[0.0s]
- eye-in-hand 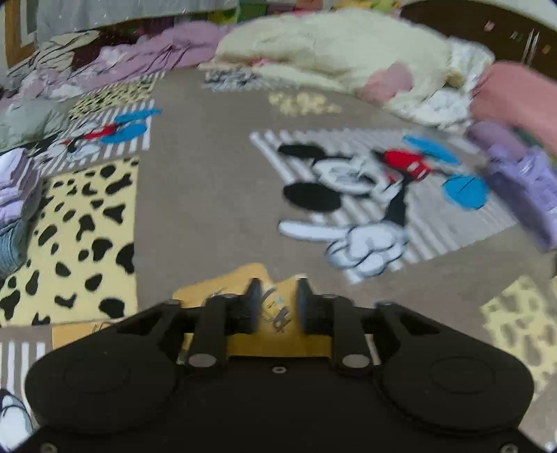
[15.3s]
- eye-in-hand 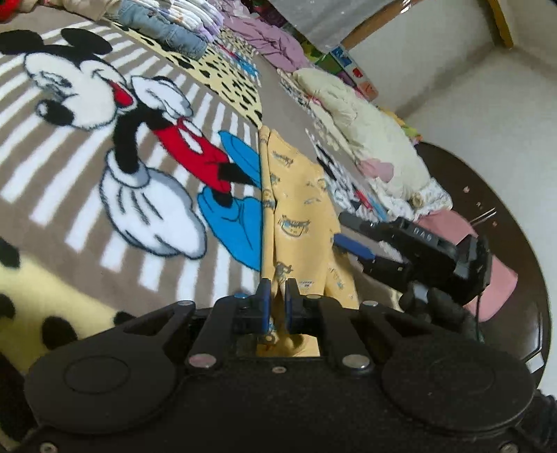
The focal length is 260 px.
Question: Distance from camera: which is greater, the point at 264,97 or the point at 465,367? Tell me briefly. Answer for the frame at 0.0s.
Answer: The more distant is the point at 264,97.

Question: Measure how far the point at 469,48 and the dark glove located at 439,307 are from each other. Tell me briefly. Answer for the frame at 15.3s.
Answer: Close to 248 cm.

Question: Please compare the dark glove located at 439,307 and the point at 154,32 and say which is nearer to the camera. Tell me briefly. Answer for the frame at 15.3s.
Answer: That would be the dark glove located at 439,307.

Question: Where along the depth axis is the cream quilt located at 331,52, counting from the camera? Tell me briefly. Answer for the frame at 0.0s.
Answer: Around 60 cm.

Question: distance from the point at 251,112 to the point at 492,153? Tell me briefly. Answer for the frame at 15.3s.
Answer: Around 162 cm, point to point.

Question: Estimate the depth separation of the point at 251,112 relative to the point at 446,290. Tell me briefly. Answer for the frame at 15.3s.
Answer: Approximately 16 cm.

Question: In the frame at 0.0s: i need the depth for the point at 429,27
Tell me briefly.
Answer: It's 80 cm away.

